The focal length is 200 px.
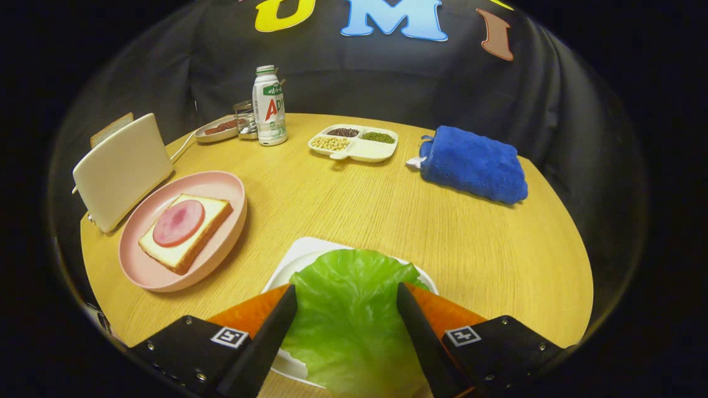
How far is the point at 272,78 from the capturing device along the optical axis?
32.4 centimetres

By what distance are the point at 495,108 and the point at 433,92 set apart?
23.8 cm

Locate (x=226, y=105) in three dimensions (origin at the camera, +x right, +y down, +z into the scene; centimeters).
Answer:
(-58.3, -50.8, 71.1)

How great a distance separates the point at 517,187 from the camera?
0.26 metres

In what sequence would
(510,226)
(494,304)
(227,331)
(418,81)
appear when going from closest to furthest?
(227,331), (494,304), (510,226), (418,81)

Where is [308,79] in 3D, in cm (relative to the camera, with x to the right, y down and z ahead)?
(-16.2, -50.4, 61.1)

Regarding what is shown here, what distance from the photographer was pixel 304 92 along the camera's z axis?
639 millimetres

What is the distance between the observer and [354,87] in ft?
1.96

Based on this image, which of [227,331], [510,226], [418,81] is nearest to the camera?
[227,331]

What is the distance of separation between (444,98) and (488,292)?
2.159 feet

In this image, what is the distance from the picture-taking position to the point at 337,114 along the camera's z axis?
0.66 metres

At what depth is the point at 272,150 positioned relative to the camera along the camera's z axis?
40.3 centimetres

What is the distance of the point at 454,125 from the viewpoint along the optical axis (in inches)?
23.30

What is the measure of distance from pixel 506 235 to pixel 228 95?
108.9 centimetres

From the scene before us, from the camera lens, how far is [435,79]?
0.53m

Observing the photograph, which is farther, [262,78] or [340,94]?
[340,94]

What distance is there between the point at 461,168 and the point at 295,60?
72.8 cm

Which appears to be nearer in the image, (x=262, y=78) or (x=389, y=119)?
(x=262, y=78)

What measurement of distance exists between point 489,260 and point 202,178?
0.45 meters

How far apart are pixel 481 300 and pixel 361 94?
70.4 centimetres

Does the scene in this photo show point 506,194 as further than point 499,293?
Yes

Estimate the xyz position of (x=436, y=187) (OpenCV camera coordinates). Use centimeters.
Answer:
(13.4, -2.2, 30.9)

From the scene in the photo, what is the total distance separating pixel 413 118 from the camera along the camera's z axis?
0.62m
